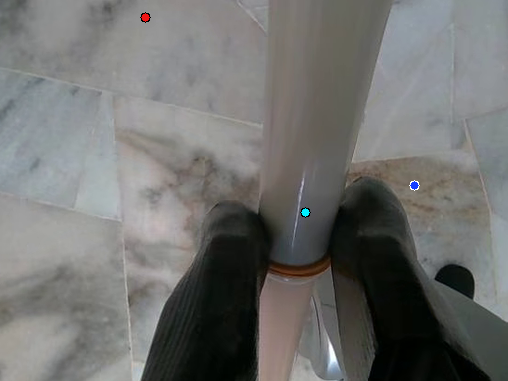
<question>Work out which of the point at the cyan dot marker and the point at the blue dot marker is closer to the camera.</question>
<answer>the point at the cyan dot marker</answer>
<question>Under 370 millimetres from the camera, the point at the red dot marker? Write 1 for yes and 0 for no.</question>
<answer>0</answer>
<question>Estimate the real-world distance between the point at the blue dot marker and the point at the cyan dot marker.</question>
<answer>618 millimetres</answer>
